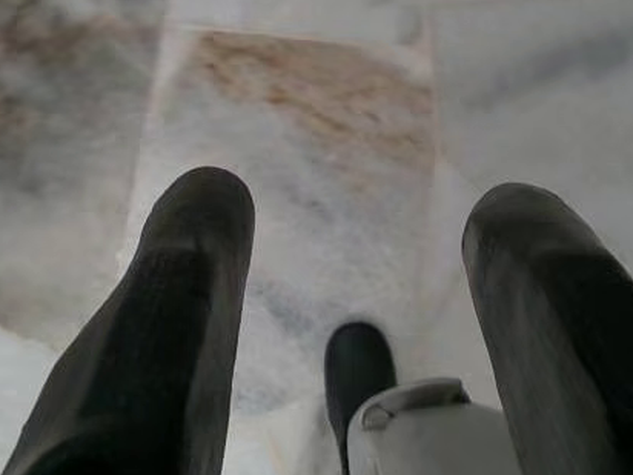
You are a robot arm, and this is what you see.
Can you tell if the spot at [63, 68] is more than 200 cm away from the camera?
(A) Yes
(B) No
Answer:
(B)
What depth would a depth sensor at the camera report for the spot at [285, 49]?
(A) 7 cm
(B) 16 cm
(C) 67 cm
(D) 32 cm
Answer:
(C)
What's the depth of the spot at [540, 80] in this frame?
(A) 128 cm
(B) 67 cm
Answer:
(B)
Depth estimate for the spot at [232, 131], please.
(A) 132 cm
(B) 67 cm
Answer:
(B)
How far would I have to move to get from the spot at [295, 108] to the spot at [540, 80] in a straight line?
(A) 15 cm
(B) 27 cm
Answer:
(B)
